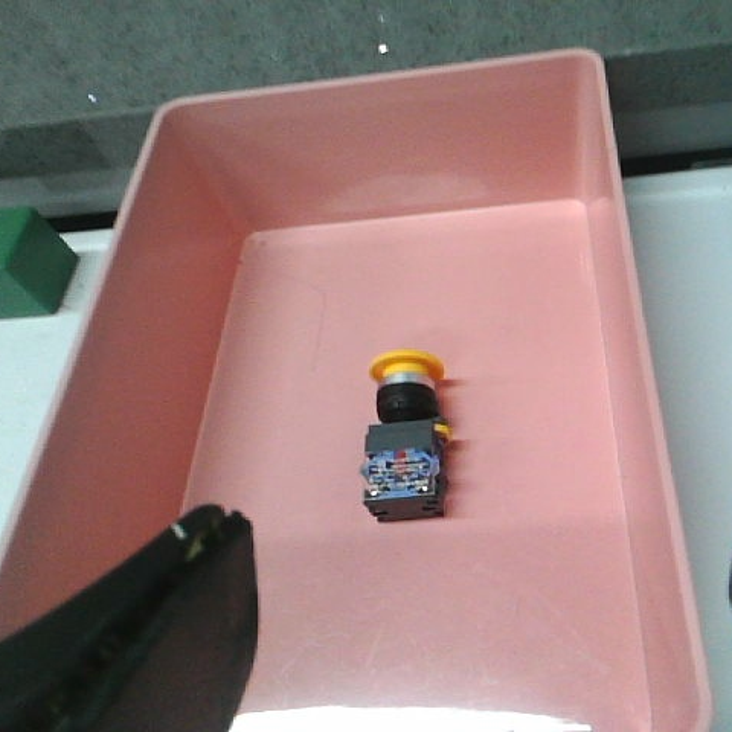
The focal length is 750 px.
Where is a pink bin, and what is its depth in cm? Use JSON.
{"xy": [313, 227], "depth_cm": 47.4}
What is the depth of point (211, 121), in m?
0.41
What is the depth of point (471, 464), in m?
0.37
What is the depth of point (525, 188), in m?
0.45
